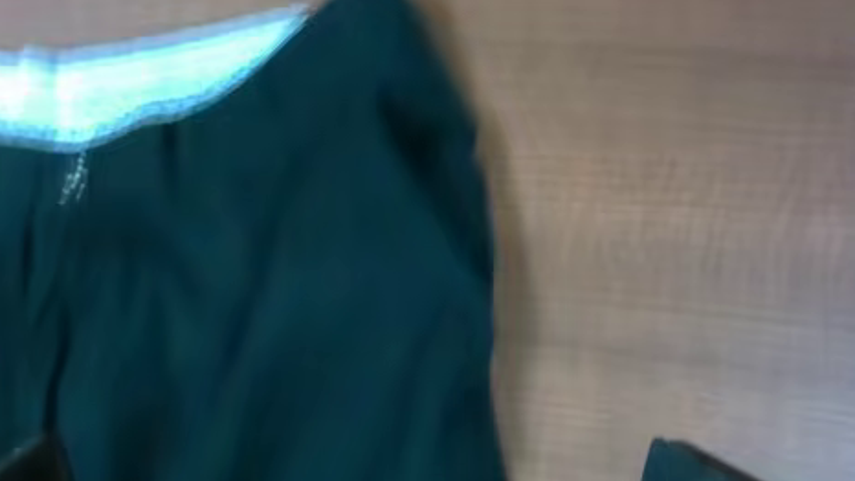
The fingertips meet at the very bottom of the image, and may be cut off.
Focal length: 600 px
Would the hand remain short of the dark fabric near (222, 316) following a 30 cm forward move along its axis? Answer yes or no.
no
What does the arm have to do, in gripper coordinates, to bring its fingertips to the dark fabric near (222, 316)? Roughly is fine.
Move the gripper 0.07 m to the left, 0.07 m down and 0.17 m forward.
